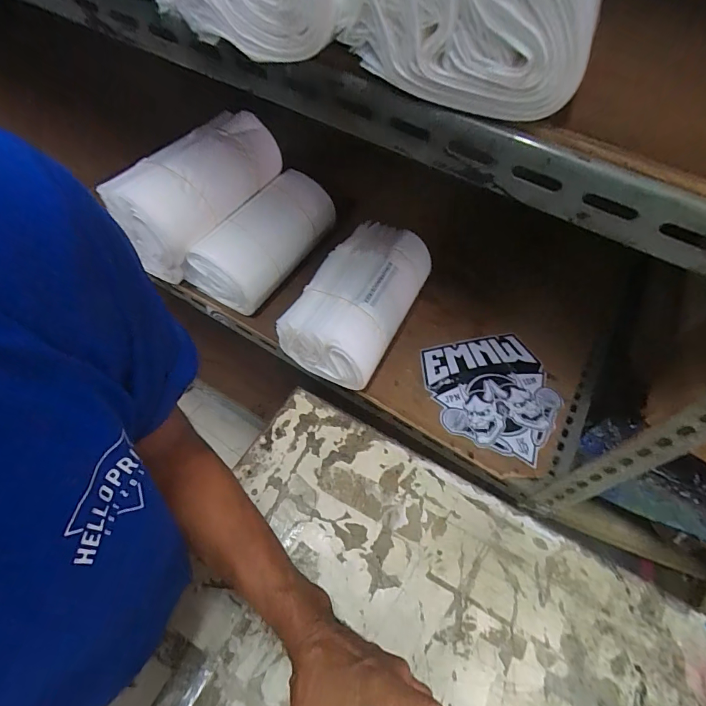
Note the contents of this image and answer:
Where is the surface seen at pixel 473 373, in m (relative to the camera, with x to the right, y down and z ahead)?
(0.186, 0.032, 0.628)

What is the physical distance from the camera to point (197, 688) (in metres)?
0.425

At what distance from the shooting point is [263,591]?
34.9cm

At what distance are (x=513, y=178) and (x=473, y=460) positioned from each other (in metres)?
0.381

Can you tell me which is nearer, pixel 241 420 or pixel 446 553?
pixel 446 553

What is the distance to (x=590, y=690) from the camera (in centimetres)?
44.9

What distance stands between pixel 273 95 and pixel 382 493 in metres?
0.470

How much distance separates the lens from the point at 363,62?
281 mm

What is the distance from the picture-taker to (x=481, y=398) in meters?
0.605

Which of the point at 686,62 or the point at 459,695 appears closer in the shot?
the point at 686,62

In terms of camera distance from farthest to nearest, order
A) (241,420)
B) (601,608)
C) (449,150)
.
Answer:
(241,420) > (601,608) > (449,150)

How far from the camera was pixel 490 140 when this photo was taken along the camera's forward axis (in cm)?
27.8

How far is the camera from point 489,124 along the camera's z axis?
272 mm

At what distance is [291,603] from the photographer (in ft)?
1.137

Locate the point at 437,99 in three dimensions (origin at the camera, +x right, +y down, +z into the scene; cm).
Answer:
(5.7, -17.1, 27.6)

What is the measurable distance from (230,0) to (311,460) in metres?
0.489

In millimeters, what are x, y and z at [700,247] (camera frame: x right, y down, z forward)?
(217, -66, 255)

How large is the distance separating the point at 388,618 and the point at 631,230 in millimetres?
463

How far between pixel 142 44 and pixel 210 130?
22.8 cm

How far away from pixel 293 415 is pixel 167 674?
320mm

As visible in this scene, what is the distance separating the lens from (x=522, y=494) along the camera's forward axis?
1.827 feet

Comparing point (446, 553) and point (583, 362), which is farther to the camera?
point (583, 362)

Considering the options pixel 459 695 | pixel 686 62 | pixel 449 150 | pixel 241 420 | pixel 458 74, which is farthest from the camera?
pixel 241 420
